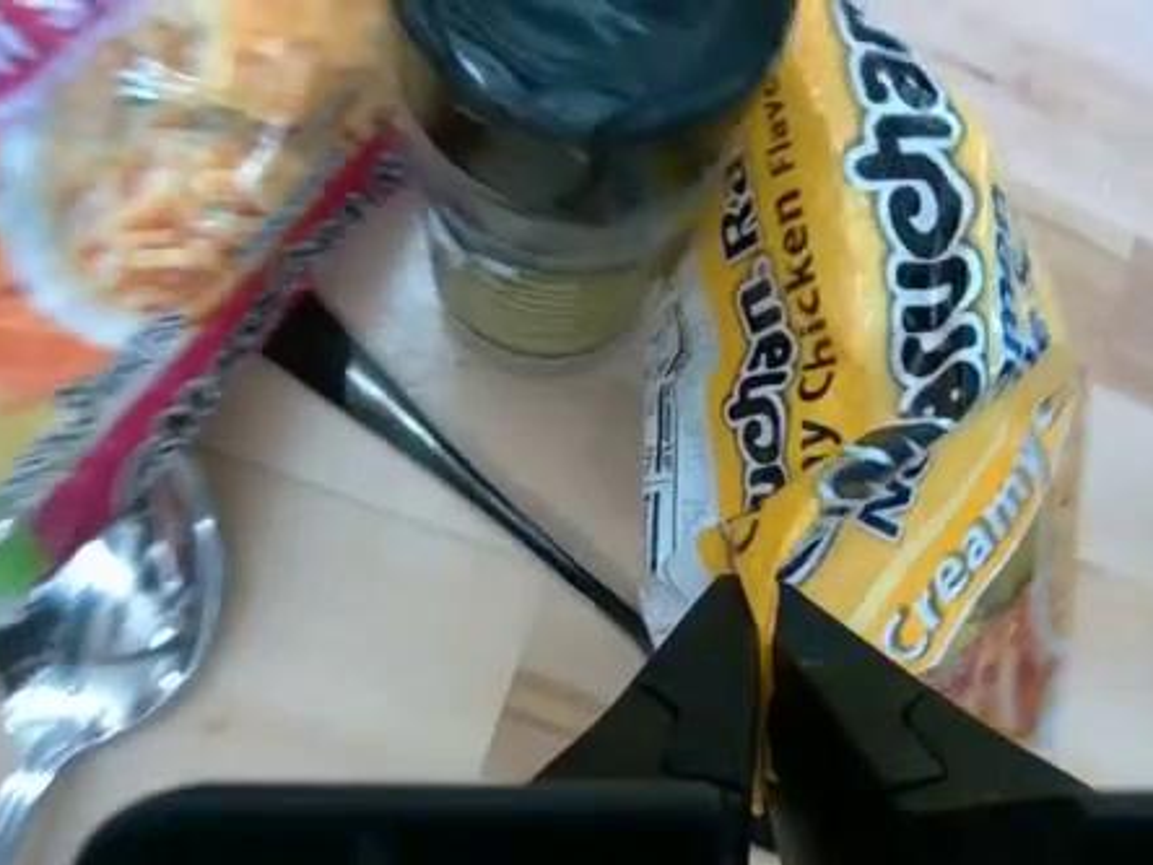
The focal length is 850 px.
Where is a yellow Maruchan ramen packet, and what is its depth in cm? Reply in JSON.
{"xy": [866, 403], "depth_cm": 10.4}
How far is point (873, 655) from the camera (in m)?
0.080
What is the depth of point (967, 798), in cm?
5.6
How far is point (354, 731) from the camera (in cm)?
16.6
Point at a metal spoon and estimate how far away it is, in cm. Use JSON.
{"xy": [97, 645], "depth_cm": 14.0}
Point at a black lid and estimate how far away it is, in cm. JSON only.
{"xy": [593, 68], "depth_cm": 8.7}
